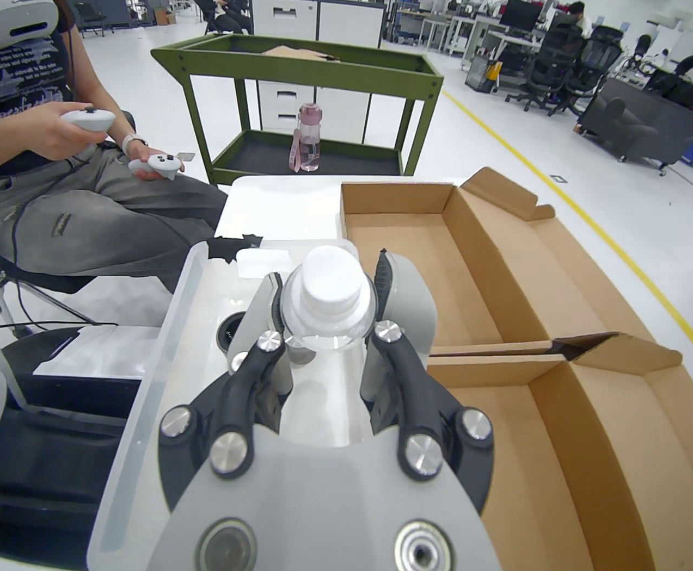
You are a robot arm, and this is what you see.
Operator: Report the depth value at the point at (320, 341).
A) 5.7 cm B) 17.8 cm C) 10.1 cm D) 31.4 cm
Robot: C
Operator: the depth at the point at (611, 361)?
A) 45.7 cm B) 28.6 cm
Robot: B
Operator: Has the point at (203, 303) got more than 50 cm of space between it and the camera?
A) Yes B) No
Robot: B
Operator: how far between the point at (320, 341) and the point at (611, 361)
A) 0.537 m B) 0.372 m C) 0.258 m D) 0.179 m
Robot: B
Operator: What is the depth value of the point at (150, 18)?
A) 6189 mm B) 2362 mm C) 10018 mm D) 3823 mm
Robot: D
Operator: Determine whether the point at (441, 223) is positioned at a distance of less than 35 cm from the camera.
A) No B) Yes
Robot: A
